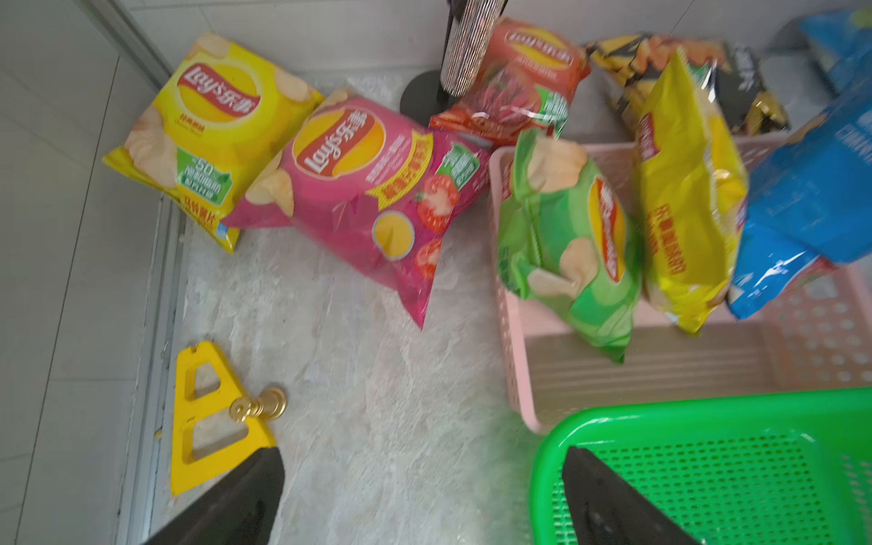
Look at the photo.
Moving sideways, through which edge could the gold knob leave the frame only after the longer trip: left or right?
[a] right
[b] left
Answer:
a
To come at the gold knob from its side facing away from the gripper, should you approach it from its right or left, in the camera's view?
[a] right
[b] left
Answer:
b
